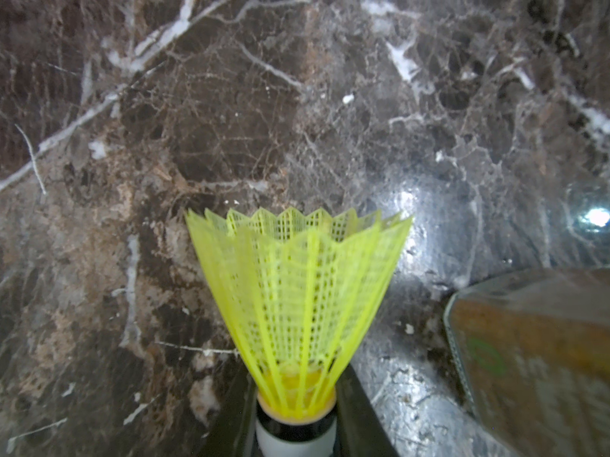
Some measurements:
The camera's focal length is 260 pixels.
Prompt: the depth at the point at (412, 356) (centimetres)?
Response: 10.2

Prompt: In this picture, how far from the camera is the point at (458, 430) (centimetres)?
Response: 9.9

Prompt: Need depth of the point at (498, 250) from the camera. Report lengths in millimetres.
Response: 109

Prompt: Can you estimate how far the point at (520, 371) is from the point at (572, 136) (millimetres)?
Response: 107

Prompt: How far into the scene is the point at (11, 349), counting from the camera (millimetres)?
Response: 97

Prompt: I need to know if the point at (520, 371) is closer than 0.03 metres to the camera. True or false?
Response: False

